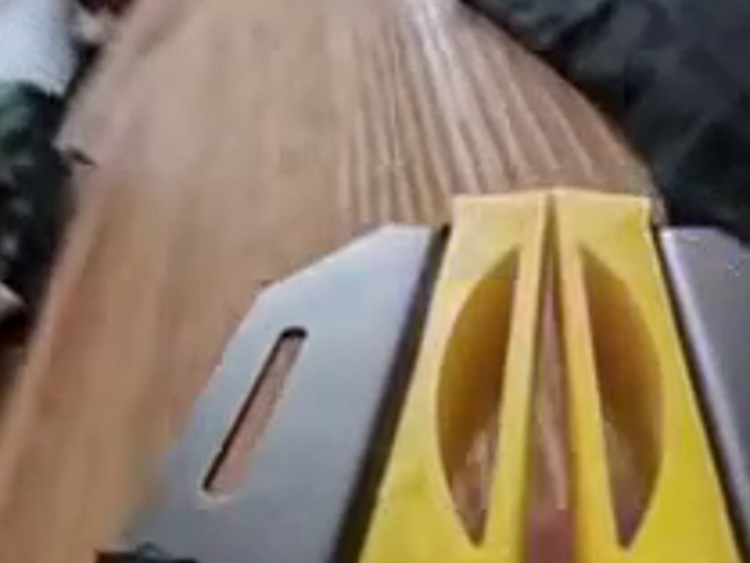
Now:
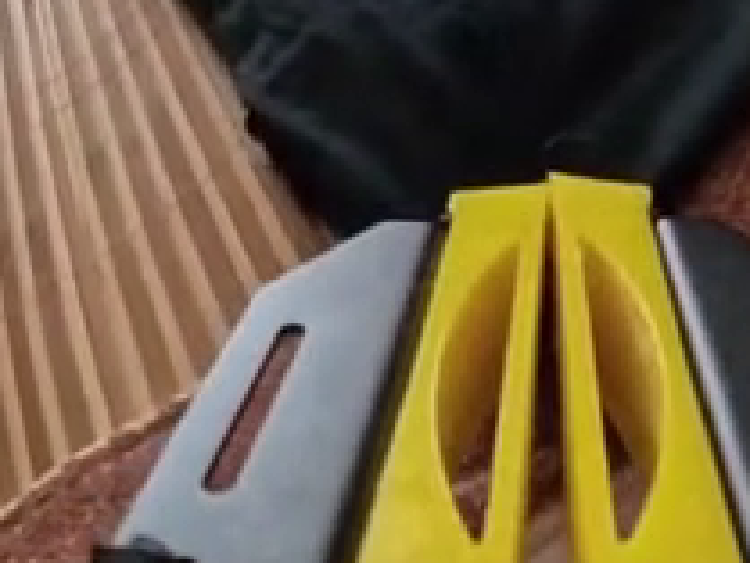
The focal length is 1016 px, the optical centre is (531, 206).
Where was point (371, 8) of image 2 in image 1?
out of view
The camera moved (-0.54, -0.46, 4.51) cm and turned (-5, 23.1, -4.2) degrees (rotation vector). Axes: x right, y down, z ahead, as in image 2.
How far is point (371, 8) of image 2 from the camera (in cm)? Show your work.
In image 1: out of view, so can't triangulate
Depth ≈ 37.4 cm
